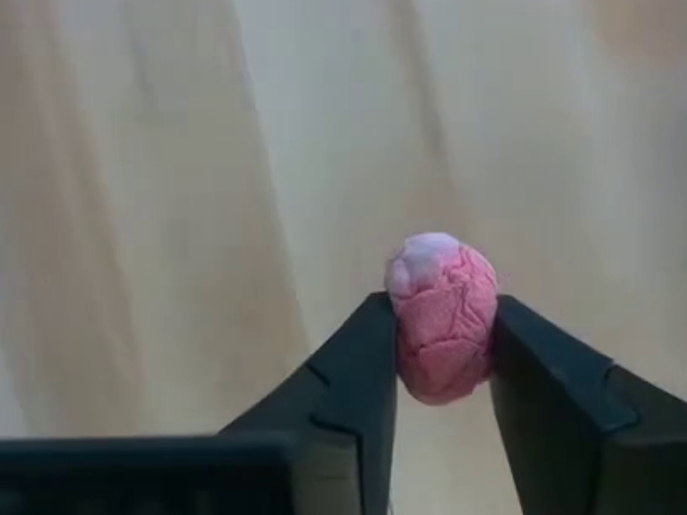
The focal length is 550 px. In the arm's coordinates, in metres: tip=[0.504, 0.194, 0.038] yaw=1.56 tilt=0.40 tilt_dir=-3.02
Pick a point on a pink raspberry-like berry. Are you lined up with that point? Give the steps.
Pink raspberry-like berry: at (440, 319)
Going straight down, the gripper lands at: (455, 316)
Offset right in the picture ≈ -0.003 m
Offset up in the picture ≈ 0.000 m
Picture right, in the arm's axes = (cos(yaw), sin(yaw)) = (cos(1.56), sin(1.56)) = (0.011, 1.000)
Picture up, in the arm's axes = (-sin(yaw), cos(yaw)) = (-1.000, 0.011)
Move = offset right × picture right + offset up × picture up = -0.003 × (0.011, 1.000) + 0.000 × (-1.000, 0.011) = (0.000, -0.003) m
Goal = tip + move = (0.504, 0.194) + (0.000, -0.003) = (0.504, 0.191) m
Distance to move = √(0.000² + (-0.003)²) = 0.003 m
Lined up (within 0.02 m)? 0.003 < 0.02, so yes
